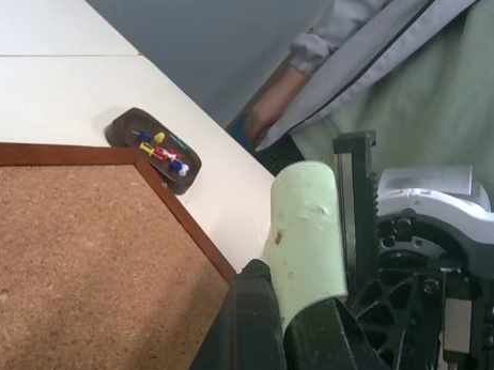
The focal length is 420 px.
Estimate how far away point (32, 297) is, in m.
0.194
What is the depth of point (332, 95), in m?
0.685
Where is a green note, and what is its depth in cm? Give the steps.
Pixel: (306, 240)
Endpoints: (265, 249), (342, 242)
Size in pixels = √((342 − 265)² + (249 − 242)²) = 77 px
Actual size ≈ 1.6 cm
Depth = focal length × actual size ÷ size in pixels = 420 × 1.6 ÷ 77 = 8.7 cm
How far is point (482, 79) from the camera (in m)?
0.573
